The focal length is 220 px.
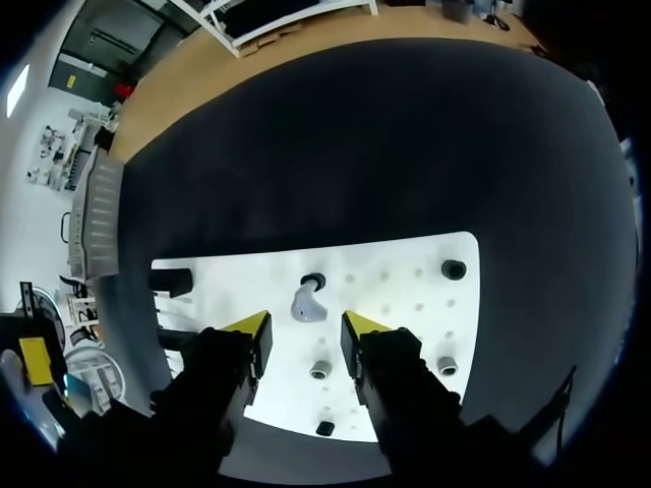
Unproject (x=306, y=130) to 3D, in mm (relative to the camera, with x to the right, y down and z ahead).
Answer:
(-5, -78, 145)

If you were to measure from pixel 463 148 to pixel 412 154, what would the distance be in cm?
3.7

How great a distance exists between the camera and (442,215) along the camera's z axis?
0.365ft

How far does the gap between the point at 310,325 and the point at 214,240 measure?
106 millimetres

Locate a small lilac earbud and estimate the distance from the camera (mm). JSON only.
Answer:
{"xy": [305, 302], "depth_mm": 98}

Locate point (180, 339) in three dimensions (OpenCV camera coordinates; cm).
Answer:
(-11.9, 9.2, 15.1)

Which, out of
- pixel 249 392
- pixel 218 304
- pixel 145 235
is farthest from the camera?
pixel 145 235

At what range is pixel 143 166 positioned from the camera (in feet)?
0.79

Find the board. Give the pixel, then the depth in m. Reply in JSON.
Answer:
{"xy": [407, 295], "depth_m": 0.111}

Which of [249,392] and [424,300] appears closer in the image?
[249,392]

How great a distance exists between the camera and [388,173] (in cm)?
12.4

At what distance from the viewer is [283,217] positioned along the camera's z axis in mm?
147

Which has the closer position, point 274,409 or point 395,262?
point 395,262

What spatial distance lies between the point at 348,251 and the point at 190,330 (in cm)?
16.6

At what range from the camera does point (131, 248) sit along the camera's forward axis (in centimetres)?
23.7

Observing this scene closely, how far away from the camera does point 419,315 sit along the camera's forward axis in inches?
4.23

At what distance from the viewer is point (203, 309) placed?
0.530 feet

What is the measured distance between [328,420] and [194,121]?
32.3cm

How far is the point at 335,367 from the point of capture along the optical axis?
0.12m
